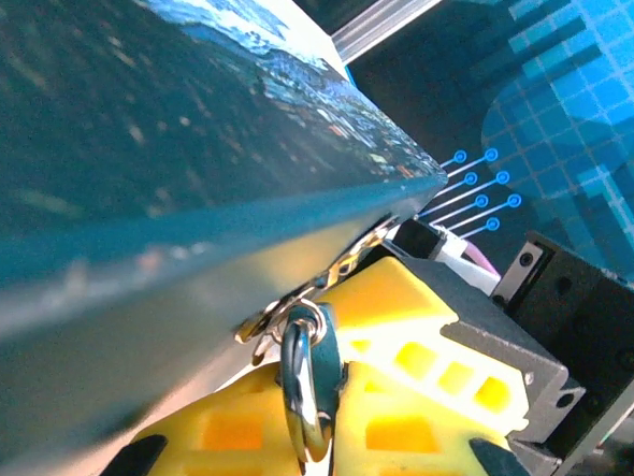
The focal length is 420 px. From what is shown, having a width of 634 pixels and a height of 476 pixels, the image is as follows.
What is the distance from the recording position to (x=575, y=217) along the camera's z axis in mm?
560

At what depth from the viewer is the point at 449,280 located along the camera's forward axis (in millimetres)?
136

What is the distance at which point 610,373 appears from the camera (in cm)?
11.5

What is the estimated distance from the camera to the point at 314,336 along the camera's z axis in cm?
7.7

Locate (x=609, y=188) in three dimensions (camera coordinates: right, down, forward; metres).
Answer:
(0.379, -0.064, 0.542)

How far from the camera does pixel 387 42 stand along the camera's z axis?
68.7cm

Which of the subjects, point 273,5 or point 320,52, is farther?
point 320,52

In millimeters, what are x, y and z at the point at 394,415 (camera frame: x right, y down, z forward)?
(13, 30, 70)

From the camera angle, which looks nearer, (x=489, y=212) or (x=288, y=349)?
(x=288, y=349)

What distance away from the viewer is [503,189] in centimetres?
60.3

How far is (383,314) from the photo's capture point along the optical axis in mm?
110

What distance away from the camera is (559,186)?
1.867 ft

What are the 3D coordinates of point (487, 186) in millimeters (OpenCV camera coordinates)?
(249, -75, 613)

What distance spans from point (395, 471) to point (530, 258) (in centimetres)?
12.7

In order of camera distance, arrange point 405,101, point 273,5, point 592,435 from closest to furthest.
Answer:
point 592,435
point 273,5
point 405,101

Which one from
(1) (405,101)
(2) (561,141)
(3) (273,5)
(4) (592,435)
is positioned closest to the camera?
(4) (592,435)

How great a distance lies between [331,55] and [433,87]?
16.7cm

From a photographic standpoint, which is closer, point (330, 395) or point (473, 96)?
point (330, 395)

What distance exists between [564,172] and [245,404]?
616 millimetres

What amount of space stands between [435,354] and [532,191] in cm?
55.6

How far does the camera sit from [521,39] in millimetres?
592

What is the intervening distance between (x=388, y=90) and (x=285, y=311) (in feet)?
2.200

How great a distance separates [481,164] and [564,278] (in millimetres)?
518
